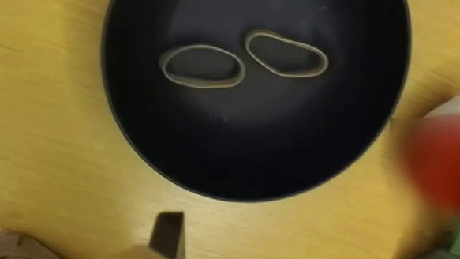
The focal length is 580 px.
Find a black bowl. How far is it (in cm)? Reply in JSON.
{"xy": [263, 140], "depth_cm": 38.2}
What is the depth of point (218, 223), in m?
0.42
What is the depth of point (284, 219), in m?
0.43
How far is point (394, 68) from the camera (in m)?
0.34
